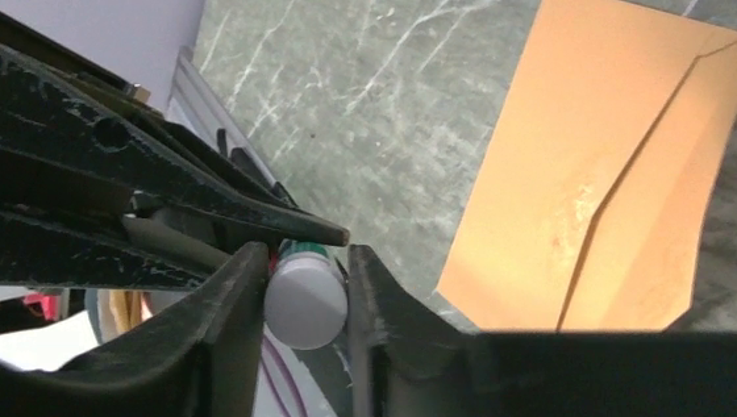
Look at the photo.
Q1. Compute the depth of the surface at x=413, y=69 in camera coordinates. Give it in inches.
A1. Looks like 16.6 in.

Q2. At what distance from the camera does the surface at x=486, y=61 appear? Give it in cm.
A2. Approximately 37.3 cm.

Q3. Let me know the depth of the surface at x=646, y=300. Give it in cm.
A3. Close to 28.3 cm.

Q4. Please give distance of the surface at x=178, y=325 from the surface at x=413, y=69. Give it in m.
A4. About 0.360 m apart.

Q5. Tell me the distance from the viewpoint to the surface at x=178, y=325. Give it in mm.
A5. I'd estimate 88 mm.

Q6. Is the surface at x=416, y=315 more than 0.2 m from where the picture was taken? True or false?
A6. false

